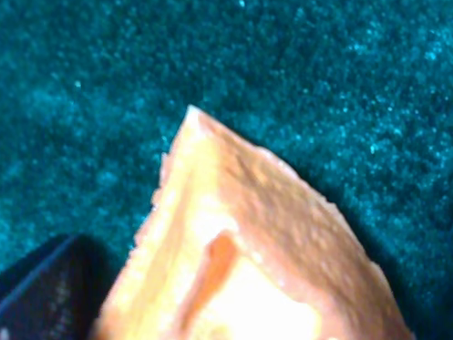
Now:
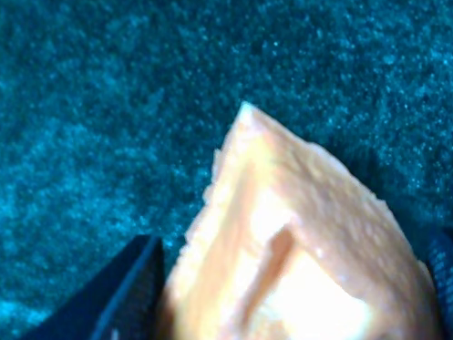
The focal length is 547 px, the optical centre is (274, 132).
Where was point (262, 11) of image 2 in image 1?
out of view
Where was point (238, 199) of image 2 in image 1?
moved
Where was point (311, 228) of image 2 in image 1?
moved
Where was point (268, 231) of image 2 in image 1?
moved
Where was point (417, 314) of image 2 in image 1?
on the gripper
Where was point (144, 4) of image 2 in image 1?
out of view
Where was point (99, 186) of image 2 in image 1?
out of view
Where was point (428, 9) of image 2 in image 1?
out of view
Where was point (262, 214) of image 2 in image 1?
moved
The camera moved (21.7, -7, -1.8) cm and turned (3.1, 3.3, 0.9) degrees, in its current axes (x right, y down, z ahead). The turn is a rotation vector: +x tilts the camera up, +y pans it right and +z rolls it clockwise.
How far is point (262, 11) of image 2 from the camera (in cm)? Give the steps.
In image 1: out of view, so can't triangulate
Estimated depth ≈ 13.5 cm
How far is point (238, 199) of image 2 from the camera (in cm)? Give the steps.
In image 1: it moved, so can't triangulate
Estimated depth ≈ 9.9 cm
